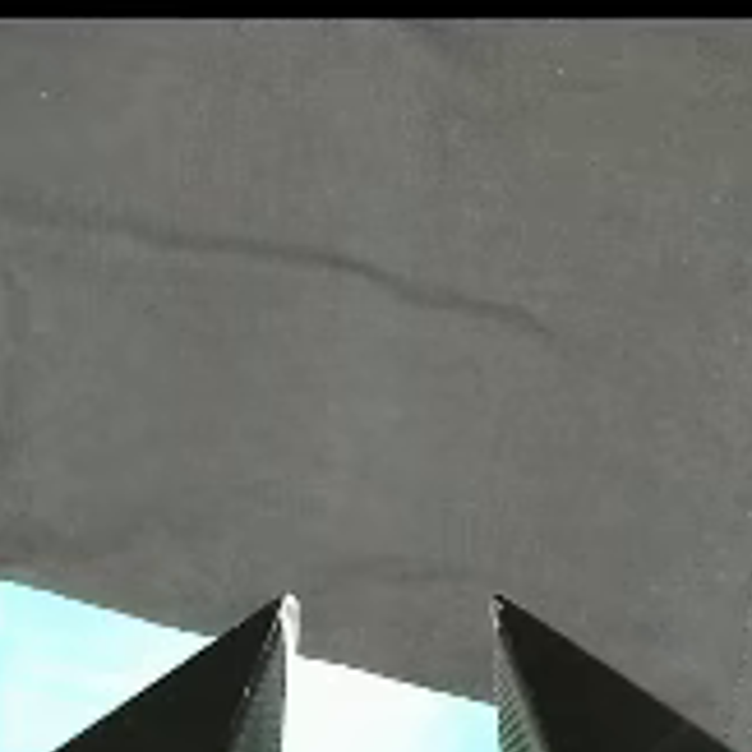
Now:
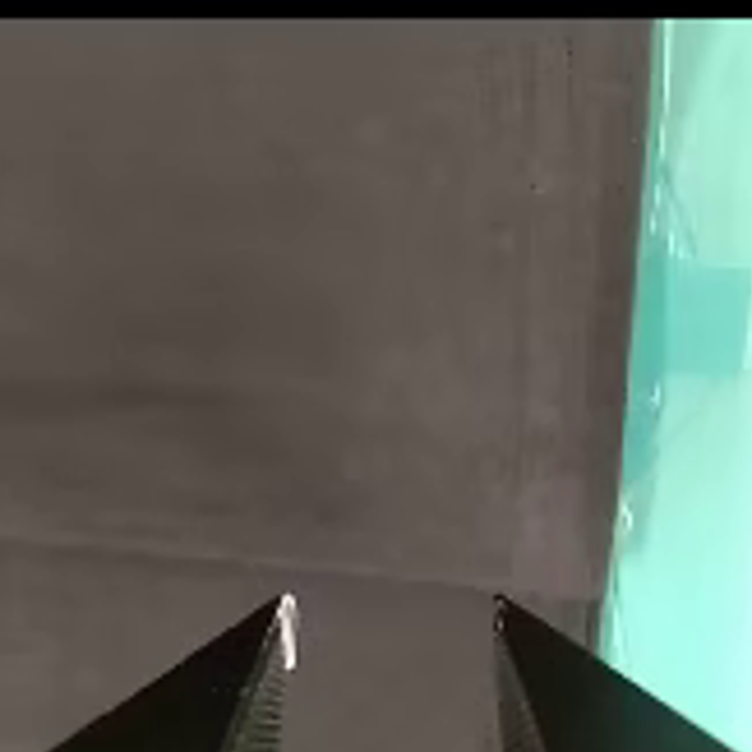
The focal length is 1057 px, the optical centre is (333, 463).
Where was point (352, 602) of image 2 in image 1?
[695, 398]
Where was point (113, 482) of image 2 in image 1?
[505, 271]
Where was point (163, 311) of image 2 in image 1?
[584, 125]
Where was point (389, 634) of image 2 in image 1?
[724, 431]
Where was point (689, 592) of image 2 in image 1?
out of view
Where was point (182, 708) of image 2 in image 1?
on the gripper
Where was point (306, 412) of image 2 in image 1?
[690, 221]
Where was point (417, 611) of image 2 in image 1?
out of view
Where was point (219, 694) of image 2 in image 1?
on the gripper
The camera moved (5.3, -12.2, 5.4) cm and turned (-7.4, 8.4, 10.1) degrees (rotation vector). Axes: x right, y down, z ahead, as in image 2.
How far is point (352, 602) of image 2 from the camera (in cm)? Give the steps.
Same point in image 1: (695, 398)
Lens distortion: small
With the camera's turn undone = (695, 398) rotated by (7.4, -8.4, -10.1) degrees = (507, 216)
Parallax in y = 216 - 602 = -386 px
Pixels from centre = 216 - 463 = -247 px
Depth = (focal length * move down - pixels from centre * move ahead) / parallax = (1057 * (-12.2) - (-247) * 5.4) / (-386) = (-12895.4 - (-1333.8)) / (-386) = -11561.6 / (-386) = 30.0 cm
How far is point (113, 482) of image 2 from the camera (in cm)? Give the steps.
Same point in image 1: (505, 271)
Lens distortion: small
With the camera's turn undone = (505, 271) rotated by (7.4, -8.4, -10.1) degrees = (303, 115)
Parallax in y = 115 - 482 = -367 px
Pixels from centre = 115 - 463 = -348 px
Depth = (focal length * move down - pixels from centre * move ahead) / parallax = (1057 * (-12.2) - (-348) * 5.4) / (-367) = (-12895.4 - (-1879.2)) / (-367) = -11016.2 / (-367) = 30.0 cm
